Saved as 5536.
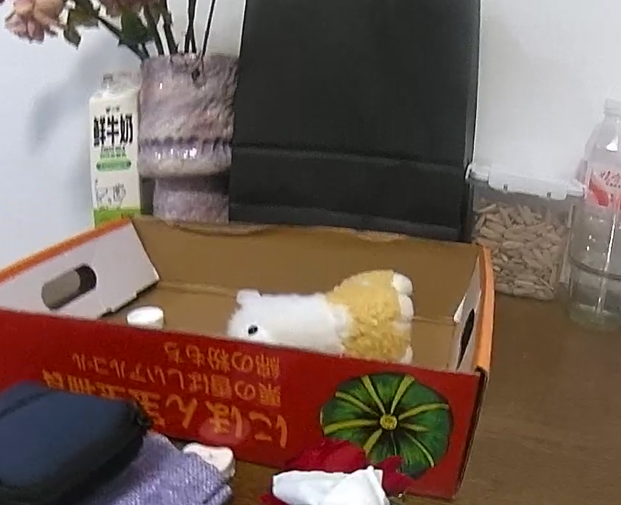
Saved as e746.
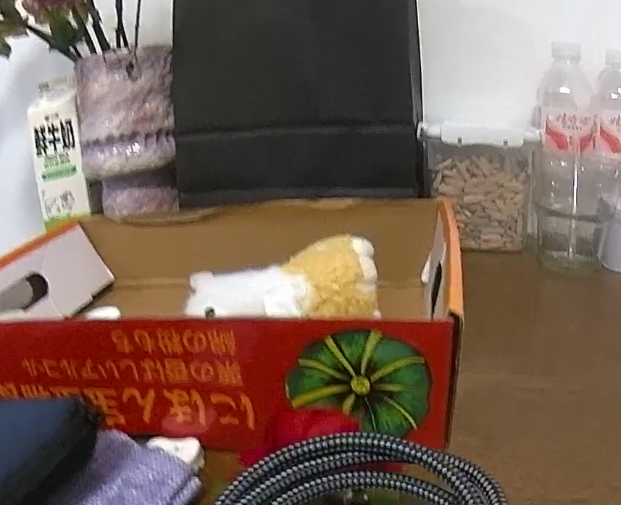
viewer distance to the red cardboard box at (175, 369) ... 227 mm
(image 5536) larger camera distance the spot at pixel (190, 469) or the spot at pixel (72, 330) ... The spot at pixel (72, 330)
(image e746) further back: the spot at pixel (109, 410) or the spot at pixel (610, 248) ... The spot at pixel (610, 248)
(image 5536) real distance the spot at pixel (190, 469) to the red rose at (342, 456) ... 70 mm
